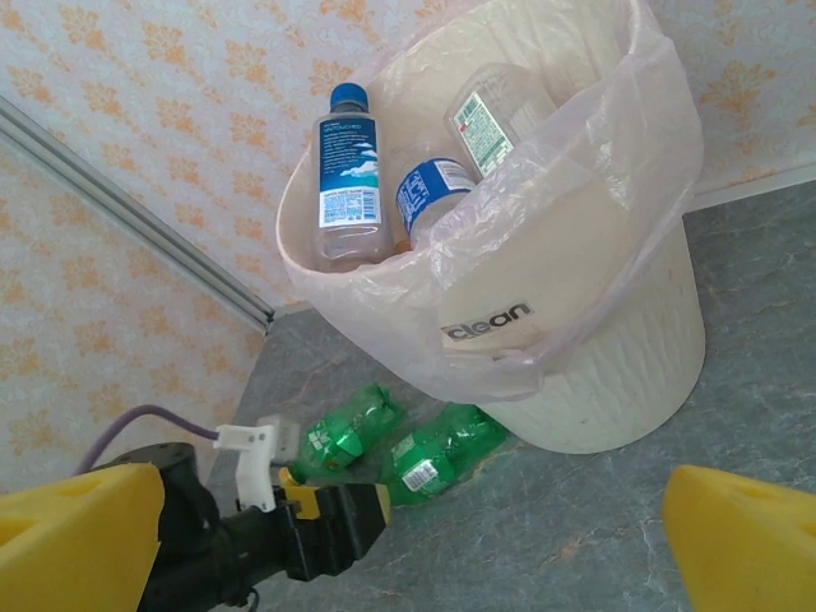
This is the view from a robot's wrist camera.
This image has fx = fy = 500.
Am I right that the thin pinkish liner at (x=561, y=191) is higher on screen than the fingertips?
Yes.

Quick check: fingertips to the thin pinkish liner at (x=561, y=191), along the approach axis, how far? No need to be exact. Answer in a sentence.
The fingertips would come level with the thin pinkish liner at (x=561, y=191) after a forward move of 13 centimetres.

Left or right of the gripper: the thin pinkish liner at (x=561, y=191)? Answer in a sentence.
With the gripper as reference, the thin pinkish liner at (x=561, y=191) sits to the right.

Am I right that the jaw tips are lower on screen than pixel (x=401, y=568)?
No.

